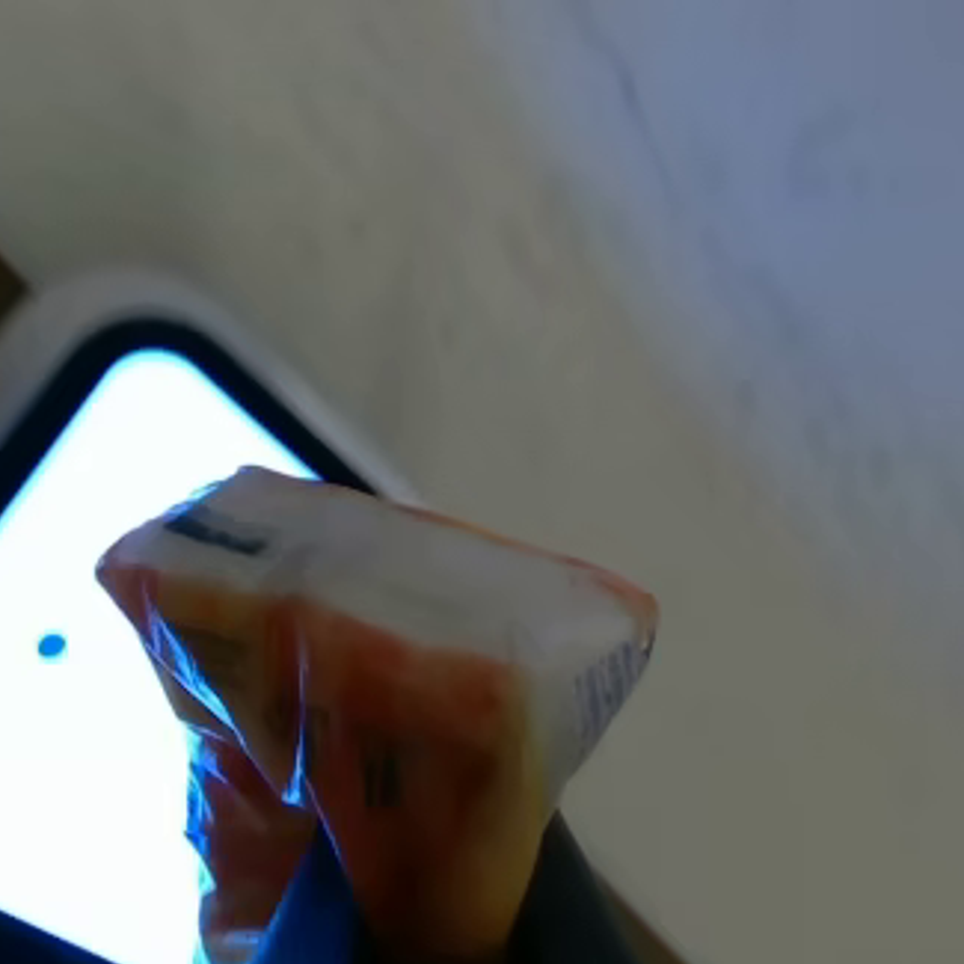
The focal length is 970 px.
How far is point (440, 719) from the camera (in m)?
0.071
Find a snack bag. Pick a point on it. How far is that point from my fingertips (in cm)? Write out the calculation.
Where the fingertips would meet: at (413, 883), depth: about 9.5 cm
Snack bag: at (401, 657), depth: about 7.4 cm
Ahead = object depth - fingertip depth = 7.4 - 9.5 = -2.1 cm
Right of the fingertips: about -0.1 cm
Down from the fingertips: about -2.5 cm
Distance = sqrt(ahead^2 + right^2 + down^2) = sqrt((-2.1)^2 + (-0.1)^2 + (-2.5)^2) = 3.3 cm
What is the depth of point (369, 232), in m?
0.178
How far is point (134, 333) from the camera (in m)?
0.133
